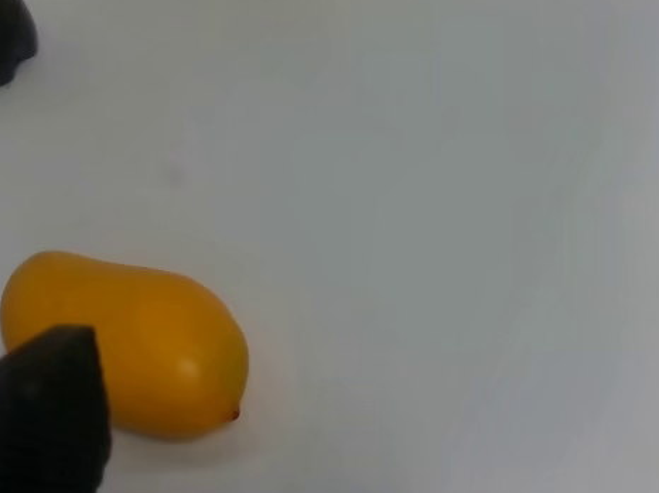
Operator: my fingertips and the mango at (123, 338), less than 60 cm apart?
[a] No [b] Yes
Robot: b
